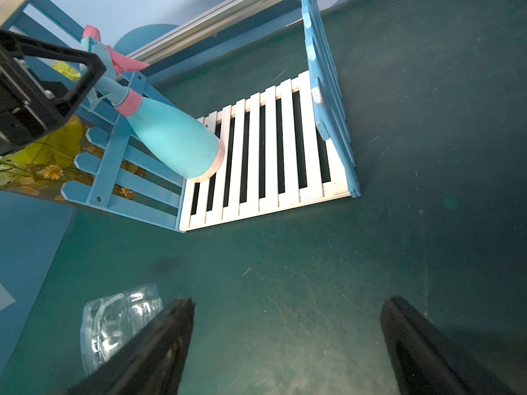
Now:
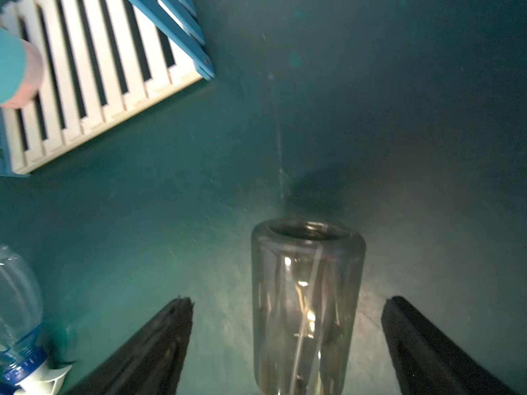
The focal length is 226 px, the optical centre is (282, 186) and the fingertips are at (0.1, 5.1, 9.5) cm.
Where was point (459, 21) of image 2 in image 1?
out of view
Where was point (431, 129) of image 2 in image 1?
out of view
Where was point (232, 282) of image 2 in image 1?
out of view
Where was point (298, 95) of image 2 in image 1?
[453, 237]
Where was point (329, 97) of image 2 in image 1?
[494, 251]
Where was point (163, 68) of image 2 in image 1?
[318, 182]
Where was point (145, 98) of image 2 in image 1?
[297, 202]
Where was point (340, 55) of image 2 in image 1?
[508, 210]
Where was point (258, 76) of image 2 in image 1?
[407, 208]
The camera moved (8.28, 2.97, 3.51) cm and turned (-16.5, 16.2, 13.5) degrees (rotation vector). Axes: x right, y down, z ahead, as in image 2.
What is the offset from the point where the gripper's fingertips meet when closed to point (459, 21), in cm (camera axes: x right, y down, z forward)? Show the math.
Match in image 1: out of view, so can't triangulate
Depth ≈ 19.8 cm
Right of the camera ≈ 15.6 cm
Down from the camera ≈ -13.5 cm
Offset = (right, down, depth) − fingertips = (15.6, -13.5, 19.8) − (0.1, 5.1, 9.5) = (15.5, -18.6, 10.3) cm
Between the fingers? no
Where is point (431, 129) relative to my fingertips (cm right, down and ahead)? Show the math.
Match in image 1: out of view, so can't triangulate
Depth ≈ 19.6 cm
Right of the camera ≈ 12.9 cm
Down from the camera ≈ -4.6 cm
Offset = (right, down, depth) − fingertips = (12.9, -4.6, 19.6) − (0.1, 5.1, 9.5) = (12.8, -9.7, 10.1) cm
Between the fingers? no
